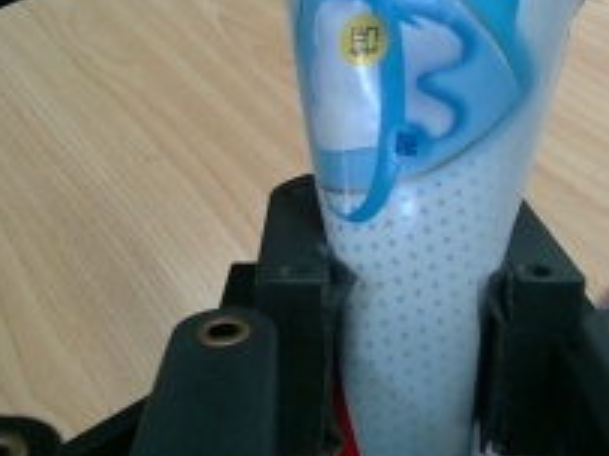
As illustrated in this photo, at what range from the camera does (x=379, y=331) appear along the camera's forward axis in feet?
0.264

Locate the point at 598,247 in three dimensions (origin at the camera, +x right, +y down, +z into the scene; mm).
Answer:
(114, 7, 247)

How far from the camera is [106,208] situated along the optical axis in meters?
0.282

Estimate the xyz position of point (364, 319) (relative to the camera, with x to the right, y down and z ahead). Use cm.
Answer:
(0.8, 1.1, 8.1)

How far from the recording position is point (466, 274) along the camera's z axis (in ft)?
0.256

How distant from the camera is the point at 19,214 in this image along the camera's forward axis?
28.4 centimetres

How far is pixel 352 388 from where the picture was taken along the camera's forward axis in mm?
83

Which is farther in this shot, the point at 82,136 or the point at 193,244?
the point at 82,136

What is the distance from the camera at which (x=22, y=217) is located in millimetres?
283

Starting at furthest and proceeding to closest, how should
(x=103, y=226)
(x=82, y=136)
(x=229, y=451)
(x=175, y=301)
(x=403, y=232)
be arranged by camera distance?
(x=82, y=136) > (x=103, y=226) > (x=175, y=301) > (x=403, y=232) > (x=229, y=451)

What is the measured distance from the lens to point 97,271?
26.1 centimetres

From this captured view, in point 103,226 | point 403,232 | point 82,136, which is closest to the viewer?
point 403,232

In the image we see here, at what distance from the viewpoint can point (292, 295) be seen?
7.5 cm

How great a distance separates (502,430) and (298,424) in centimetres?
2.5

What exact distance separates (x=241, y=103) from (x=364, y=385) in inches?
9.96

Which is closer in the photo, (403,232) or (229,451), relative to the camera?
(229,451)

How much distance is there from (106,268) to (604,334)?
0.221 m

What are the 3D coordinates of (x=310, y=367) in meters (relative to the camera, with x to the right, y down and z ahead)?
(0.001, 0.016, 0.077)

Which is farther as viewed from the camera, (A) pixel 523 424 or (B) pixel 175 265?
(B) pixel 175 265

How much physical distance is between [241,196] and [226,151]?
0.030 meters

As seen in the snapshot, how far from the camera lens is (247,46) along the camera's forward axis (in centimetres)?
34.9

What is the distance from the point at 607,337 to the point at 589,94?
0.871 feet
